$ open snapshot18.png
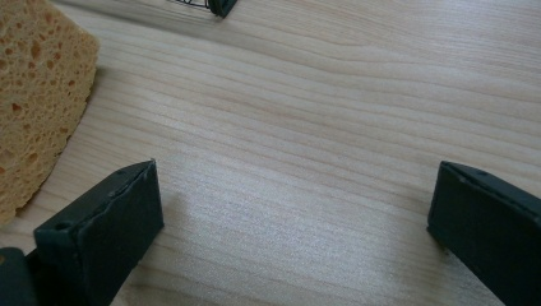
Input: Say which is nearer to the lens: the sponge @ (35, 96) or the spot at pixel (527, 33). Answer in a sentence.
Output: Pretty sure it's the sponge @ (35, 96).
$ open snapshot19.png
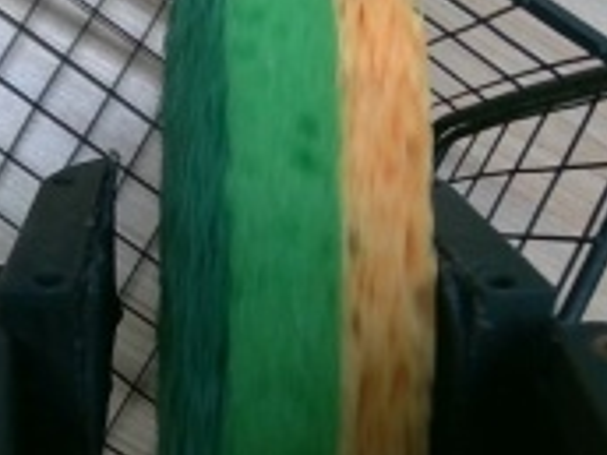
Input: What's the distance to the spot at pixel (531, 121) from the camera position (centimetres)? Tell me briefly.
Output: Roughly 20.0 cm.
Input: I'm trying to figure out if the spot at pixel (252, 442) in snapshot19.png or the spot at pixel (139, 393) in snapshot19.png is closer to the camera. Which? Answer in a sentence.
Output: The spot at pixel (252, 442) in snapshot19.png is in front.
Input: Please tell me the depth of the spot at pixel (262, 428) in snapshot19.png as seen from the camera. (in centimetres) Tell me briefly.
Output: Roughly 6.9 cm.
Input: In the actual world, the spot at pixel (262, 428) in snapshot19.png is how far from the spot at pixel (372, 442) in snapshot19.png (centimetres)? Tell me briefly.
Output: approx 1.0 cm
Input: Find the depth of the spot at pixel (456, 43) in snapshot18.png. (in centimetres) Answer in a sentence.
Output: It's about 13.4 cm away.
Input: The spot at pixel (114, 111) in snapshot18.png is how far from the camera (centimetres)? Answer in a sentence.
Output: I'd say 11.8 cm.
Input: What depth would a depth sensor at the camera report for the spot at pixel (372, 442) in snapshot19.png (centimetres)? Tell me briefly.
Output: Roughly 7.2 cm from the viewpoint.
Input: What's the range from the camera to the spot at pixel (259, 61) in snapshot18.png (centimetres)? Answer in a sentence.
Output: It's roughly 13.0 cm from the lens.
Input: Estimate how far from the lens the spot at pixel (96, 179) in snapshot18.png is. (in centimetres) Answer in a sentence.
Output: It's 10.5 cm away.
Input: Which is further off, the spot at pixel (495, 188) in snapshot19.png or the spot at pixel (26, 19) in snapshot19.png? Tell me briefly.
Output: the spot at pixel (495, 188) in snapshot19.png
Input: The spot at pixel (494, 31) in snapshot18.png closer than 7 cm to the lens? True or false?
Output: false
